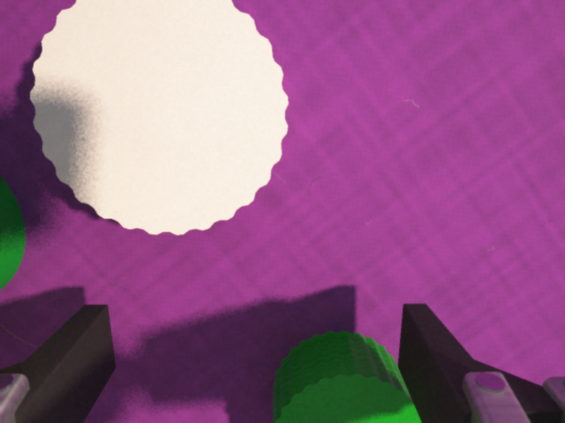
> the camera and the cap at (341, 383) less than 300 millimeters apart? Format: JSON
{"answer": true}
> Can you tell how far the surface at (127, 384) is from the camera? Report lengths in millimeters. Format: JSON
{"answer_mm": 129}
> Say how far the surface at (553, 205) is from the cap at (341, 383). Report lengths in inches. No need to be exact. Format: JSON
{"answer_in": 3}
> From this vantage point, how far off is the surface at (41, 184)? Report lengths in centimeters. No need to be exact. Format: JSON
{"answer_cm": 11}
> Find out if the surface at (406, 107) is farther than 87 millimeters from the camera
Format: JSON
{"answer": true}
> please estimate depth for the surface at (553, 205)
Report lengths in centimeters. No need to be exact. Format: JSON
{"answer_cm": 12}
